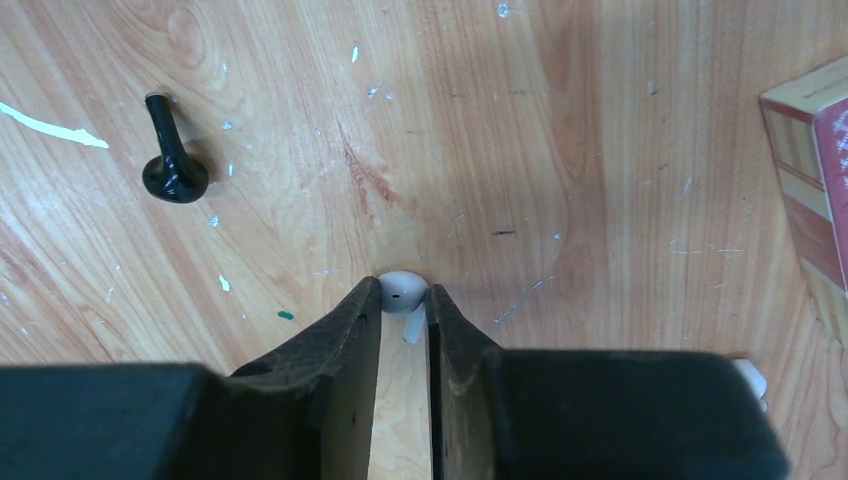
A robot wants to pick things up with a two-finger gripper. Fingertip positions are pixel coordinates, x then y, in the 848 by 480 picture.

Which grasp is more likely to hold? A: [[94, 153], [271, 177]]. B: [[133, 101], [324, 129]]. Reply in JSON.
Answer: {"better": "A", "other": "slips"}

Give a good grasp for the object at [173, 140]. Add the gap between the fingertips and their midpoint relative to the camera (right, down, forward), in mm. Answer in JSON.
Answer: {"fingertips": [[119, 201], [250, 116]], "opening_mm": 58, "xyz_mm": [-74, -24, 132]}

